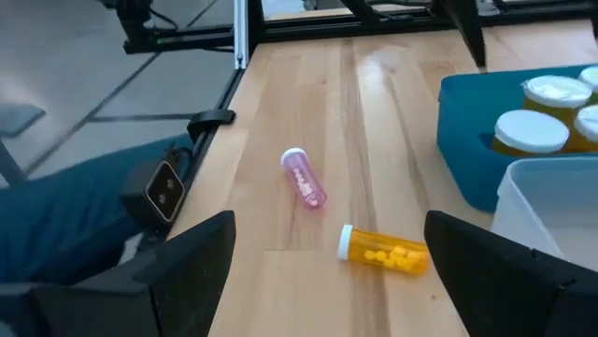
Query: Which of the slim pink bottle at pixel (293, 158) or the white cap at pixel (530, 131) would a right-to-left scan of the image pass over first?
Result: the white cap
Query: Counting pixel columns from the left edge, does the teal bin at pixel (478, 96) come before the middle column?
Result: no
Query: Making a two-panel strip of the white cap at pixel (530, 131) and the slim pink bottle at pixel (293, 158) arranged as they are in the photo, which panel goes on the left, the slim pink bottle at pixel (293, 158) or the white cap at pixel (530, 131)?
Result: the slim pink bottle
